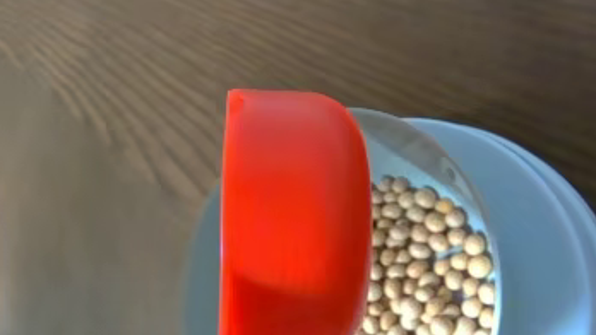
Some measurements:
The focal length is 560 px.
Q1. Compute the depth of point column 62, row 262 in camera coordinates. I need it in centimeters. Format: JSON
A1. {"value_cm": 42.4}

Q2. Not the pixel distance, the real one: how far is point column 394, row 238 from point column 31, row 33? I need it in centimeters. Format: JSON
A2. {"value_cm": 52.4}

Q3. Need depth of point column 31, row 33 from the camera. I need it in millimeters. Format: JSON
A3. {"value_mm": 579}

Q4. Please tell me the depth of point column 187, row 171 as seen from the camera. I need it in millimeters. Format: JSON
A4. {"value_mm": 359}

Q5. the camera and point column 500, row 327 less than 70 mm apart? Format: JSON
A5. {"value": false}

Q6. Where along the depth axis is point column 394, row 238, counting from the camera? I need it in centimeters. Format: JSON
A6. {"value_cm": 20.3}

